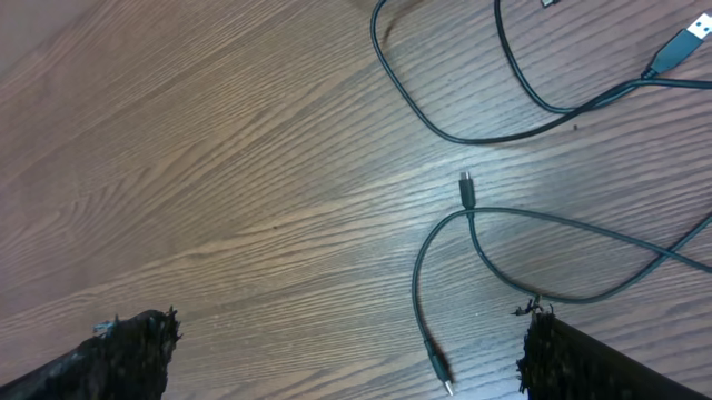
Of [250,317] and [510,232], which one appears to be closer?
[510,232]

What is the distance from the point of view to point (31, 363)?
1.747 feet

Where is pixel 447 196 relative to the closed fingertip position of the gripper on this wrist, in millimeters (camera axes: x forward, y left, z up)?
(234, -87, 37)

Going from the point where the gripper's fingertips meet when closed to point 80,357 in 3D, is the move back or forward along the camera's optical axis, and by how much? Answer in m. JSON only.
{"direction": "back", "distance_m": 0.029}

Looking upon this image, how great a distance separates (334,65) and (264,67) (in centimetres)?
8.5

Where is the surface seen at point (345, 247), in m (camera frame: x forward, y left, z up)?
(0.363, 0.008, -0.049)

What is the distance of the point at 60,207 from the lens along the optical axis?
0.52 m

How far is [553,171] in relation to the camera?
300 mm

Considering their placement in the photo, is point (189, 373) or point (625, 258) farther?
point (189, 373)

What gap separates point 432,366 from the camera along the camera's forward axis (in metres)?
0.33

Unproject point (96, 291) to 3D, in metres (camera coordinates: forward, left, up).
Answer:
(0.488, 0.350, -0.128)

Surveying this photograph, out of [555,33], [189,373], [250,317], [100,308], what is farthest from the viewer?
[100,308]

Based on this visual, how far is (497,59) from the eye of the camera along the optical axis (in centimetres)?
31.7

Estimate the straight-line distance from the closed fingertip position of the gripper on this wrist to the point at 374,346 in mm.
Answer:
279

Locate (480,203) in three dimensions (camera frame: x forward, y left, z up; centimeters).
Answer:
(31.9, -11.2, -0.5)

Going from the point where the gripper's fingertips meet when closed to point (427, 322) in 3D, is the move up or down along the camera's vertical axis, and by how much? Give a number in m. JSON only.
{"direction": "down", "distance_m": 0.081}

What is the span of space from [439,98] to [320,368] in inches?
11.52

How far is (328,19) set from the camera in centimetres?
37.5

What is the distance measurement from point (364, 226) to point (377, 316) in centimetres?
8.8

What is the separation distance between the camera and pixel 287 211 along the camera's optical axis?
15.24 inches

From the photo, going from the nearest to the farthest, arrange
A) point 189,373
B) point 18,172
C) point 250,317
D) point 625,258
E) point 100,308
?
point 625,258
point 250,317
point 189,373
point 100,308
point 18,172

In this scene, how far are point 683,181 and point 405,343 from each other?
25.9 centimetres

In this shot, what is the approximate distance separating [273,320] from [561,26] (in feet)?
1.28

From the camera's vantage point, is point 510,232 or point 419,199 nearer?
point 510,232

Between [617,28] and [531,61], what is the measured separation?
0.07 m

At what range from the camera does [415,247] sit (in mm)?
339

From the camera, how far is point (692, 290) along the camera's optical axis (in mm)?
266
